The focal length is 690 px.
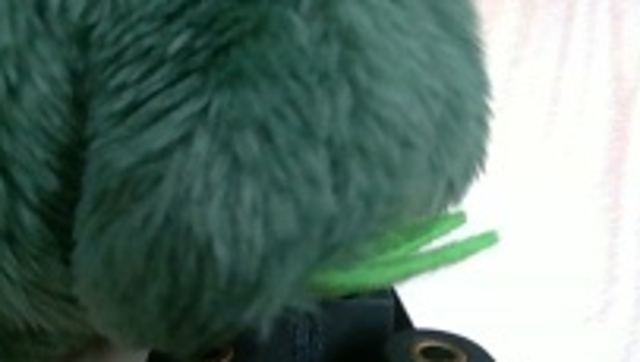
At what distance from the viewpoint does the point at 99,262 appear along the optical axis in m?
0.069

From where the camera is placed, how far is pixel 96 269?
6.9 cm

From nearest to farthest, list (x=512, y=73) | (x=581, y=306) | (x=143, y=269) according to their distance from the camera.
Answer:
1. (x=143, y=269)
2. (x=581, y=306)
3. (x=512, y=73)

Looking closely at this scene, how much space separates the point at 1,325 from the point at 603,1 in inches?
6.07

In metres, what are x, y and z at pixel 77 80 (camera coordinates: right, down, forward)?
(-0.026, -0.011, 0.071)

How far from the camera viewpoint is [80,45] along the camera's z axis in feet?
0.231

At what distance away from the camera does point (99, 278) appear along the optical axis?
69 mm

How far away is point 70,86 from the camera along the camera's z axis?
2.77 inches

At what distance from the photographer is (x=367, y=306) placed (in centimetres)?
8.0

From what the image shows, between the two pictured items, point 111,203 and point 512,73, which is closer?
point 111,203

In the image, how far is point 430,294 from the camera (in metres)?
0.125

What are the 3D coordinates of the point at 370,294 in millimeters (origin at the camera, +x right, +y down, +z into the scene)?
(6, 14, 83)

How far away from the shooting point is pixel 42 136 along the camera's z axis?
0.227 feet

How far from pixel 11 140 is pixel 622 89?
0.136m

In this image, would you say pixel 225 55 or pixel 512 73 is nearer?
pixel 225 55
